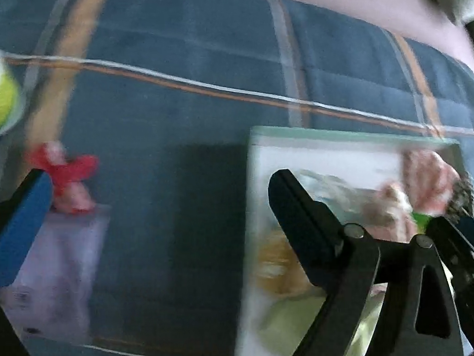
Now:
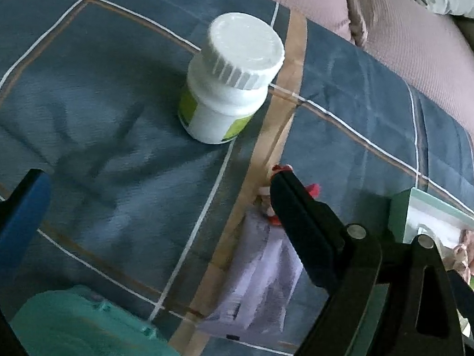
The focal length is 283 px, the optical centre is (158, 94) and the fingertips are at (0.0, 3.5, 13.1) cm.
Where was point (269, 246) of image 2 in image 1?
[45, 235]
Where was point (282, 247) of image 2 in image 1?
[60, 235]
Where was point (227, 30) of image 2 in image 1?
out of view
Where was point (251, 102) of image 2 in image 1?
out of view
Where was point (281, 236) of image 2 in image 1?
[57, 222]
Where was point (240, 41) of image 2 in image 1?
out of view
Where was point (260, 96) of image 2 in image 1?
out of view
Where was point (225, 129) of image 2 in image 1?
out of view
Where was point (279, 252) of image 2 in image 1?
[58, 241]
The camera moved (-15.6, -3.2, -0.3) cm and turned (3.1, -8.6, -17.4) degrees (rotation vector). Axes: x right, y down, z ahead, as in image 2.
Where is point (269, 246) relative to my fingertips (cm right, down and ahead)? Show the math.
Match in image 1: (45, 235)
Lens distortion: too large to triangulate
Depth ≈ 16.9 cm
Right of the camera ≈ 7.9 cm
Down from the camera ≈ 10.8 cm
Offset = (right, down, depth) − fingertips = (7.9, 10.8, 16.9) − (0.0, 3.5, 13.1) = (7.9, 7.3, 3.8) cm
Between the fingers? no
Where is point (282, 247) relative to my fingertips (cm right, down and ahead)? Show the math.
Match in image 1: (60, 235)
Lens distortion: too large to triangulate
Depth ≈ 17.0 cm
Right of the camera ≈ 9.0 cm
Down from the camera ≈ 11.1 cm
Offset = (right, down, depth) − fingertips = (9.0, 11.1, 17.0) − (0.0, 3.5, 13.1) = (9.0, 7.6, 3.9) cm
Between the fingers? no
